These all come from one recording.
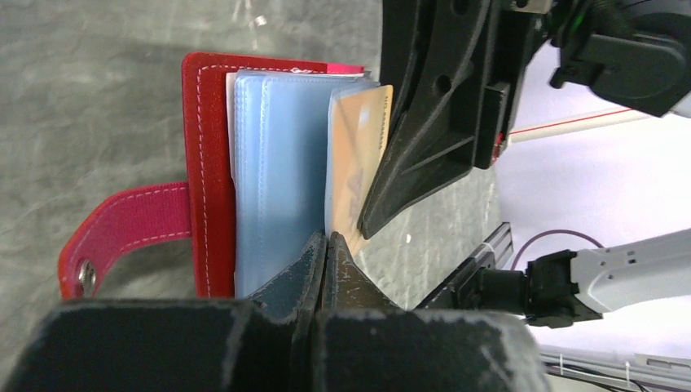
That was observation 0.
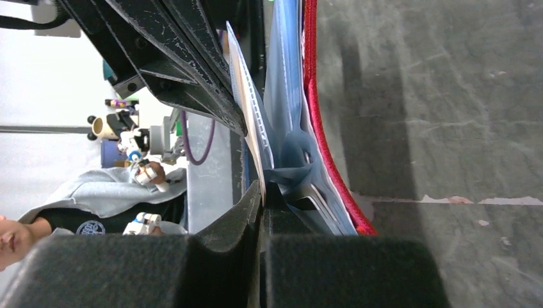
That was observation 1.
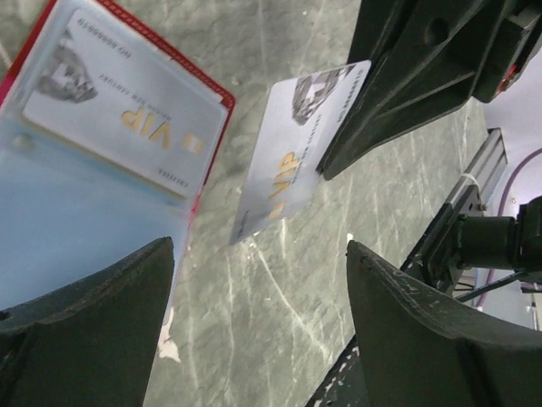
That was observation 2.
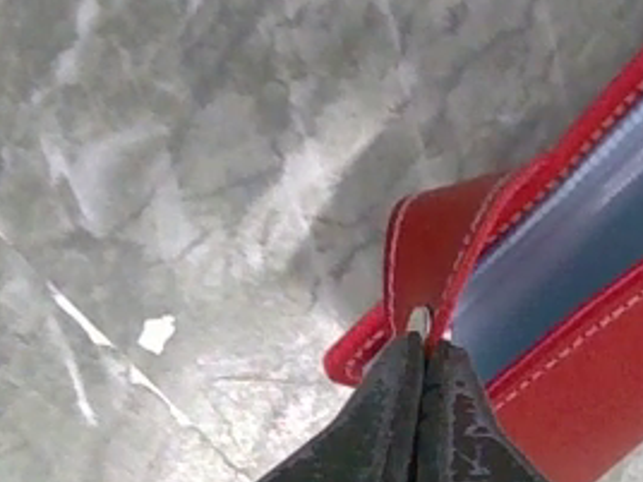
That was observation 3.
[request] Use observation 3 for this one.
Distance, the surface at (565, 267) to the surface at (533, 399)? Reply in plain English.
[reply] Between the surface at (565, 267) and the surface at (533, 399), the distance is 24 millimetres.
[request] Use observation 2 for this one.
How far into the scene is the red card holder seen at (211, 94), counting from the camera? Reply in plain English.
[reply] The camera's distance to the red card holder seen at (211, 94) comes out to 220 millimetres.
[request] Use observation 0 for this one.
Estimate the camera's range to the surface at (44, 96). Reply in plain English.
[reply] As far as I can tell, the surface at (44, 96) is 133 millimetres from the camera.
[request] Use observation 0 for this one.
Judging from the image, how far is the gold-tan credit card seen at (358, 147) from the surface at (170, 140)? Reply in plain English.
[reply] The distance of the gold-tan credit card seen at (358, 147) from the surface at (170, 140) is about 95 millimetres.
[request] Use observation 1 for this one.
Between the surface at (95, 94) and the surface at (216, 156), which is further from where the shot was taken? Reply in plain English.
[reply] Looking at the surface at (216, 156) and the surface at (95, 94), the one further back is the surface at (95, 94).
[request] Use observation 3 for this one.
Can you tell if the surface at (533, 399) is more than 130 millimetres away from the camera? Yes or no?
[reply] yes
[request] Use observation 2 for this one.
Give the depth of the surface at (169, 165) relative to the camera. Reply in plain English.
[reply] Measured from the camera, the surface at (169, 165) is 199 millimetres away.
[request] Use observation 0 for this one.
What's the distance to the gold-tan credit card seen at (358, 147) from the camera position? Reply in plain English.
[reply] The gold-tan credit card seen at (358, 147) appears at a camera distance of 146 millimetres.
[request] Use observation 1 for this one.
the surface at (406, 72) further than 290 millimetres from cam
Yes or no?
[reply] no
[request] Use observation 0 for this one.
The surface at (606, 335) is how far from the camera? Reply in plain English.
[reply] The surface at (606, 335) appears at a camera distance of 703 millimetres.
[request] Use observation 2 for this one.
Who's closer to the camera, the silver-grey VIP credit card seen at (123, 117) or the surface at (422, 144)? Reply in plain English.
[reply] Of the silver-grey VIP credit card seen at (123, 117) and the surface at (422, 144), the one in front from the camera's view is the silver-grey VIP credit card seen at (123, 117).
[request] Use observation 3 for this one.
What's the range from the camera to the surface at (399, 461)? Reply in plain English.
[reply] The z-distance from the camera to the surface at (399, 461) is 98 millimetres.
